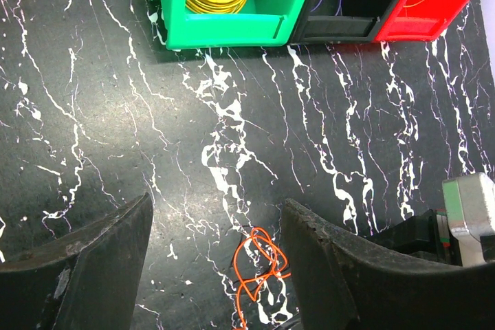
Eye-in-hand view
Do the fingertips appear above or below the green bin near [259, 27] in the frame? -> below
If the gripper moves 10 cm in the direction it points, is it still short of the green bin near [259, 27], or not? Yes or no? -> yes
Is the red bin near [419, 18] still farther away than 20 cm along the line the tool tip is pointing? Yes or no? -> yes
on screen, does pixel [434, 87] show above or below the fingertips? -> above
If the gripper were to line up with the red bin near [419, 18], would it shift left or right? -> right
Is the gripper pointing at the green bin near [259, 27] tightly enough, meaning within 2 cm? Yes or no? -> no
